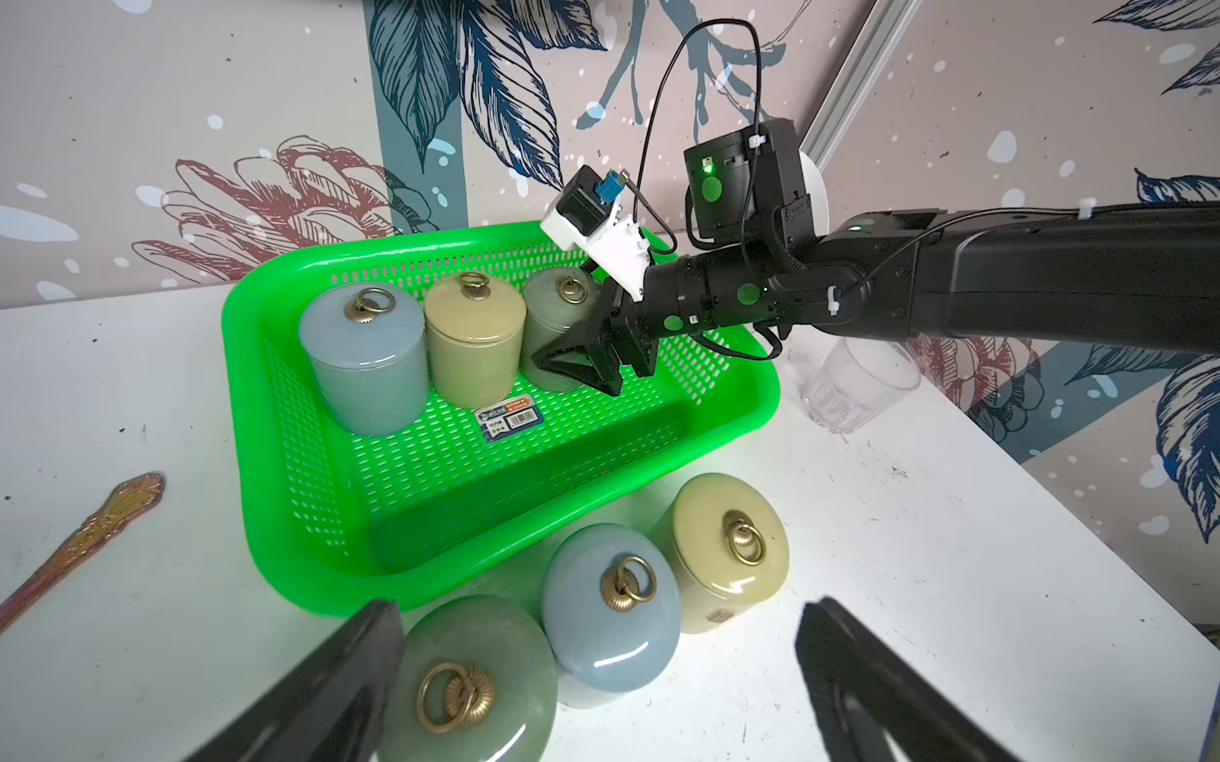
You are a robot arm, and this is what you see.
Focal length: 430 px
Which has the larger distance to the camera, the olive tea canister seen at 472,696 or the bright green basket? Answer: That's the bright green basket.
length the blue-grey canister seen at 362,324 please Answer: It's 111 millimeters long.
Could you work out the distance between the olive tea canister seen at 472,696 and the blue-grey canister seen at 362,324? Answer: Best guess: 225 millimeters.
